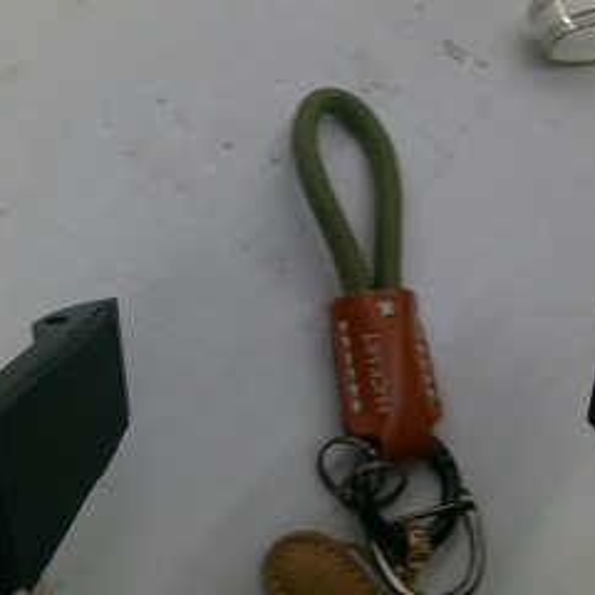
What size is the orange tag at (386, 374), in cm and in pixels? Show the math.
True size: about 3.8 cm
Endpoints: (377, 292), (397, 457)
Size in the image = sqrt((397 - 377)^2 + (457 - 292)^2) = 166 px
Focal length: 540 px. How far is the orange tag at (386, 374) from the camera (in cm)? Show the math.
Depth = focal length * true size / size in the image = 540 * 3.8 / 166 = 12.4 cm
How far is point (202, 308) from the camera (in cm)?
14.0
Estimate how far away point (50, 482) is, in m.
0.070
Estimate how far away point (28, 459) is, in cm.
6.5
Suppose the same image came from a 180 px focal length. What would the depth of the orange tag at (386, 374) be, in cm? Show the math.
Depth = focal length * true size / size in the image = 180 * 3.8 / 166 = 4.1 cm
